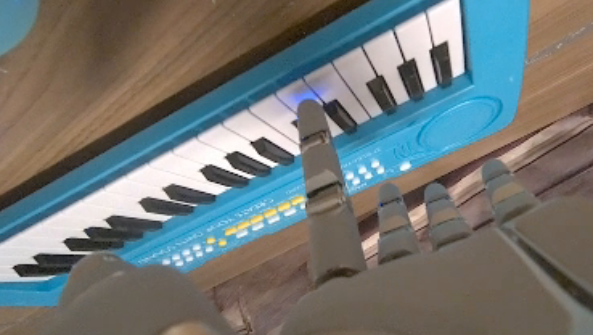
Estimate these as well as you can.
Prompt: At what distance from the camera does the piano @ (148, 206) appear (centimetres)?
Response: 25.6 cm.

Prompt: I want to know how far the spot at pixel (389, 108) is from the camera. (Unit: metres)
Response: 0.215 m.

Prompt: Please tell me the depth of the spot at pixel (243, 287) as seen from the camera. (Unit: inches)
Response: 31.8 in.

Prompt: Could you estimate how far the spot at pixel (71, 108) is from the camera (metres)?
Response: 0.206 m.

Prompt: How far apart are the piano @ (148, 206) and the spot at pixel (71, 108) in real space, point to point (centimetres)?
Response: 7.3 cm.

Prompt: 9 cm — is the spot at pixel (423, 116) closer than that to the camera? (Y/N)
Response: N.

